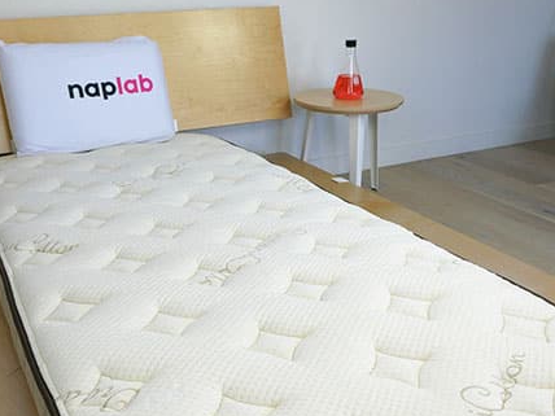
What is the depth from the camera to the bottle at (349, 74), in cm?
280.4
